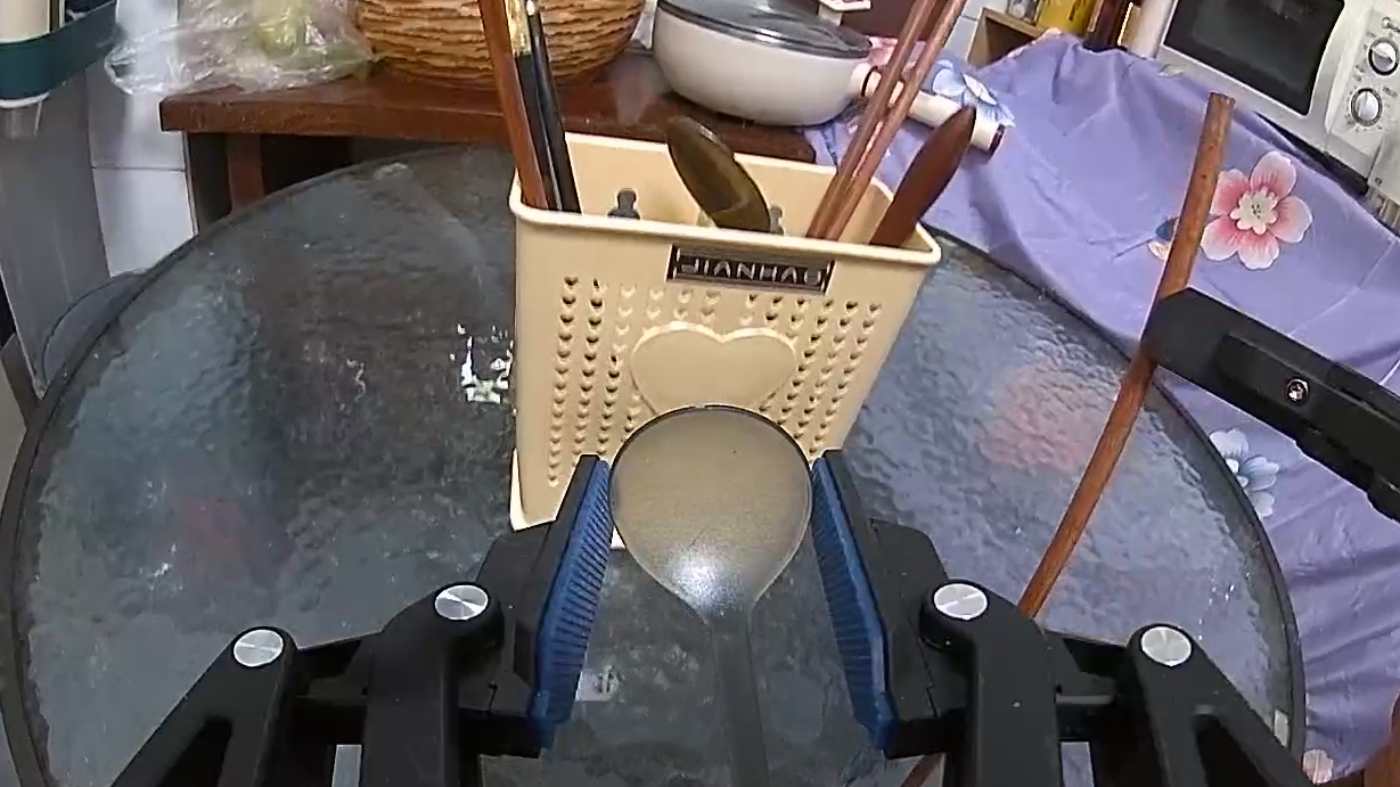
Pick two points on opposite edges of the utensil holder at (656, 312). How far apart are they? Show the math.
Actual size ~ 13.3 cm
Edge pixels: (515, 330), (901, 324)
Size in pixels = sqrt((901 - 515)**2 + (330 - 324)**2) = 386 px
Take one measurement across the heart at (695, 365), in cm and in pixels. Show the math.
Actual size ~ 5.8 cm
Edge pixels: (629, 369), (795, 361)
Size in pixels = sqrt((795 - 629)**2 + (369 - 361)**2) = 166 px
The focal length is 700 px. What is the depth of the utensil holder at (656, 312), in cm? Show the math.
Depth = focal length * actual size / size in pixels = 700 * 13.3 / 386 = 24.1 cm
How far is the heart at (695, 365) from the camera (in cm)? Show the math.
Depth = focal length * actual size / size in pixels = 700 * 5.8 / 166 = 24.5 cm
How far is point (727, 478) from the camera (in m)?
0.130
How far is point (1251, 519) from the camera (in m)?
0.370
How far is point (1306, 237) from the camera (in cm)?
60.7
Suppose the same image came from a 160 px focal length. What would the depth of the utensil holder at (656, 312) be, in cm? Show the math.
Depth = focal length * actual size / size in pixels = 160 * 13.3 / 386 = 5.5 cm
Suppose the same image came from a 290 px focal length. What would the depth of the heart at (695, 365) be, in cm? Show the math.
Depth = focal length * actual size / size in pixels = 290 * 5.8 / 166 = 10.1 cm
